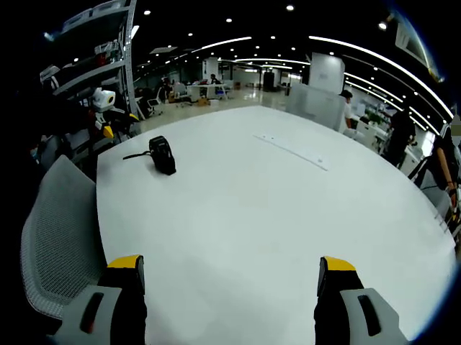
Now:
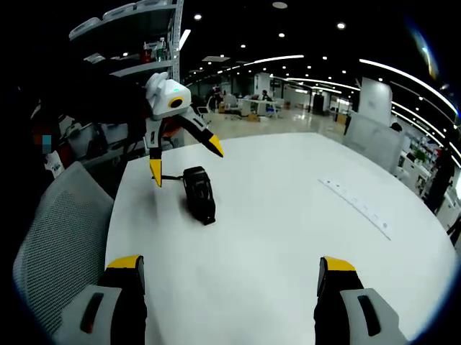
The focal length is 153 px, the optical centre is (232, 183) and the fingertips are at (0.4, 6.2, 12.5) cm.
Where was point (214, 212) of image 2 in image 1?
[174, 165]
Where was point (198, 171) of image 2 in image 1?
[159, 138]
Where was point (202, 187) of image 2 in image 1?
[163, 147]
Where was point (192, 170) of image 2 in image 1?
[155, 139]
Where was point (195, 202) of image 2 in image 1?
[160, 159]
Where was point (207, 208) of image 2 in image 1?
[169, 163]
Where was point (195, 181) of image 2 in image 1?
[158, 144]
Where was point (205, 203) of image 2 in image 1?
[167, 158]
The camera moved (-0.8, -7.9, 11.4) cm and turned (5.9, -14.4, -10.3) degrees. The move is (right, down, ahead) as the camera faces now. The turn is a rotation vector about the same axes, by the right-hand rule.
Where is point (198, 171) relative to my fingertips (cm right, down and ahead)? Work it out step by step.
In image 1: (159, 138)
Lens distortion: too large to triangulate
Estimated depth ≈ 27.6 cm
Right of the camera = (x − centre x) × depth ÷ focal length = (198 − 232) × 27.6 ÷ 153 = -6.1 cm
Down from the camera = (y − centre y) × depth ÷ focal length = (171 − 183) × 27.6 ÷ 153 = -2.2 cm
From the fingertips = (right, down, depth) − fingertips = (-6.1, -2.2, 27.6) − (0.4, 6.2, 12.5) = (-6.5, -8.4, 15.1) cm
Is that point where the fingertips would close? no
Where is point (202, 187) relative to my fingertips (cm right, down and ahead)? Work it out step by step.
In image 1: (163, 147)
Lens distortion: too large to triangulate
Estimated depth ≈ 26.6 cm
Right of the camera = (x − centre x) × depth ÷ focal length = (202 − 232) × 26.6 ÷ 153 = -5.2 cm
Down from the camera = (y − centre y) × depth ÷ focal length = (187 − 183) × 26.6 ÷ 153 = 0.7 cm
From the fingertips = (right, down, depth) − fingertips = (-5.2, 0.7, 26.6) − (0.4, 6.2, 12.5) = (-5.6, -5.5, 14.1) cm
Is that point where the fingertips would close? no
